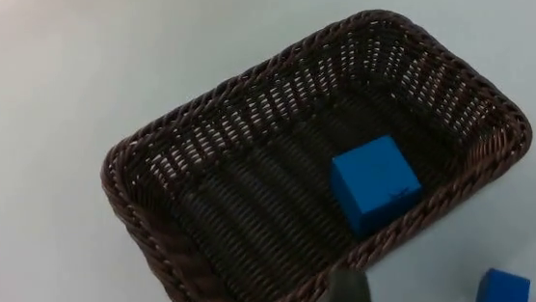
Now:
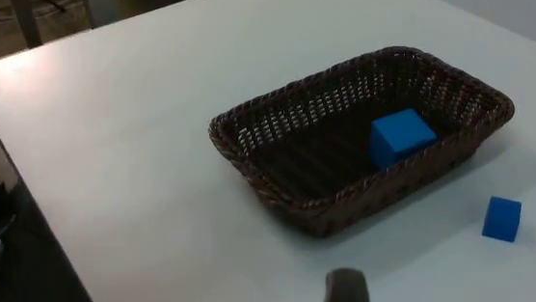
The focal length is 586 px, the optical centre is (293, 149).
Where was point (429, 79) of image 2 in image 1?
[416, 63]
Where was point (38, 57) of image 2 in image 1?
out of view
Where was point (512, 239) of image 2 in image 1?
out of view
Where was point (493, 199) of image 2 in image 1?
[492, 271]
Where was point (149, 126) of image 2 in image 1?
[38, 125]
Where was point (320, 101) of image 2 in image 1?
[265, 102]
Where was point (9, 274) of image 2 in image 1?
out of view
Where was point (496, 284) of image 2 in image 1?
out of view
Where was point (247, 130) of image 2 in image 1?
[162, 157]
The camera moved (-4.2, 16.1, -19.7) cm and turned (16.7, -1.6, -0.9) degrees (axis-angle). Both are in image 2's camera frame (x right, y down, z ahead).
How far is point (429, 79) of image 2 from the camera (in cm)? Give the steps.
In image 1: (416, 63)
Lens distortion: small
Without the rotation = (416, 63) rotated by (-16.7, 1.6, 0.9) degrees = (433, 237)
Parallax in y = 237 - 79 = 158 px
Pixels from centre = 237 - 149 = 88 px
Depth = (focal length · move down - pixels from centre · move ahead) / parallax = (586 · 16.1 - 88 · (-19.7)) / 158 = (9434.6 - (-1733.6)) / 158 = 11168.2 / 158 = 70.7 cm
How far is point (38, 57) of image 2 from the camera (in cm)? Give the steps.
In image 1: out of view, so can't triangulate
Depth ≈ 86.8 cm
